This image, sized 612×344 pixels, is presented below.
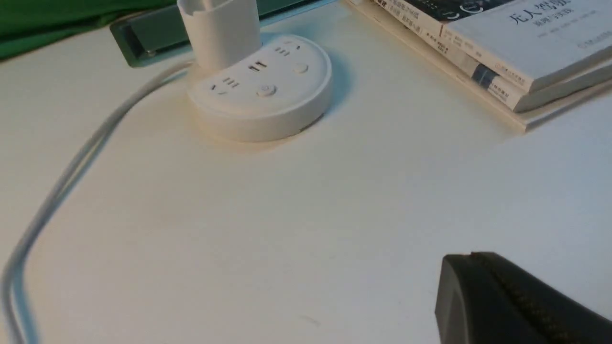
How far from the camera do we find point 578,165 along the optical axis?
32.9 cm

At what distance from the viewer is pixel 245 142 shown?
14.71 inches

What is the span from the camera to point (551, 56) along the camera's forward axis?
1.152 ft

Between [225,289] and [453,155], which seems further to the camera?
[453,155]

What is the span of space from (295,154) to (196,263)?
0.120 meters

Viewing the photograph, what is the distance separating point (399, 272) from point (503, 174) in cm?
11.9

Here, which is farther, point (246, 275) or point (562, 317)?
point (246, 275)

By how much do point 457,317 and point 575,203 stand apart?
0.846 feet

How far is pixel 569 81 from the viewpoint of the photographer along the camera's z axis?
0.354 m

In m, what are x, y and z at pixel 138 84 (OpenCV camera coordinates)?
(-0.172, -0.094, 0.442)

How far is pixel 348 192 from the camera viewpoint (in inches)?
13.00

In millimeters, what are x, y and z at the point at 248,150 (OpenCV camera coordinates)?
(-50, -23, 368)

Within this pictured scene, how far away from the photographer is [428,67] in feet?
1.393

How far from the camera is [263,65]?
0.393 meters

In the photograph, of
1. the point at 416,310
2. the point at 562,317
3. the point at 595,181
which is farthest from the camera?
the point at 595,181

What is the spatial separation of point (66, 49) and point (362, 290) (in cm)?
43.8

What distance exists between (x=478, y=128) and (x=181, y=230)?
25.3cm

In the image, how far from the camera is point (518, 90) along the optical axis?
1.141 feet

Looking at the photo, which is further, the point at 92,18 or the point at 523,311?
the point at 92,18

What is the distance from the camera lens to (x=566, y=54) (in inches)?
13.80

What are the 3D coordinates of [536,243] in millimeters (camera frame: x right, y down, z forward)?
(152, 44, 288)

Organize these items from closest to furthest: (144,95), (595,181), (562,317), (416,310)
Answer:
(562,317), (416,310), (595,181), (144,95)

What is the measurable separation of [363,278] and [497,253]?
89mm
